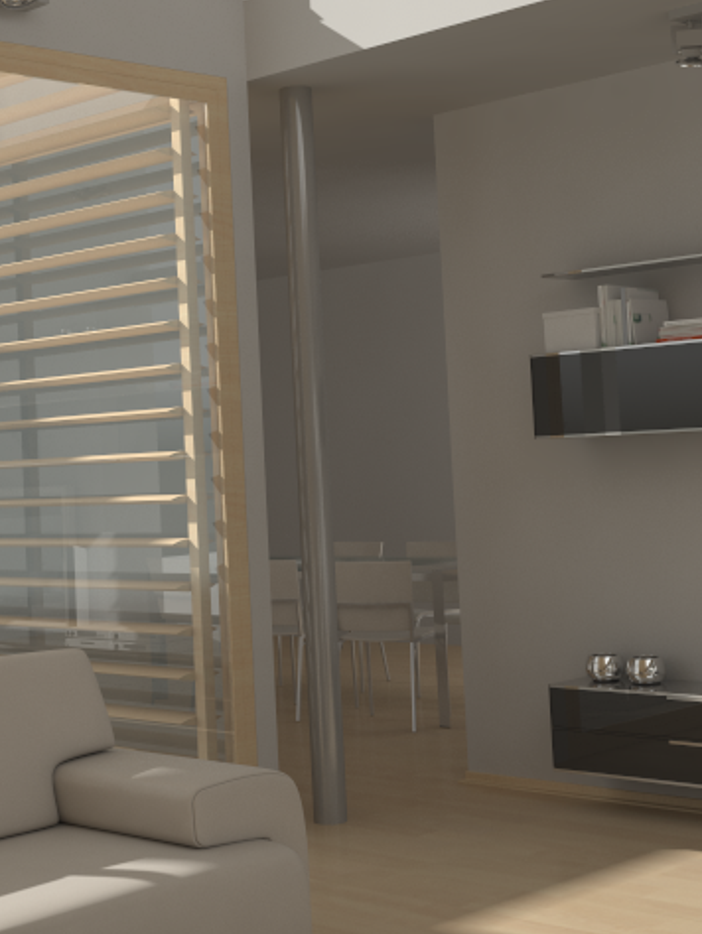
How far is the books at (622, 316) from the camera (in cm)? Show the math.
Endpoints: (619, 286), (619, 345)
Real span ≈ 21.6 cm
Apparent span = 345 - 286 = 59 px
Focal length ≈ 1750 px
Distance from the camera = focal length × real span / apparent span = 1750 × 21.6 / 59 = 640.7 cm
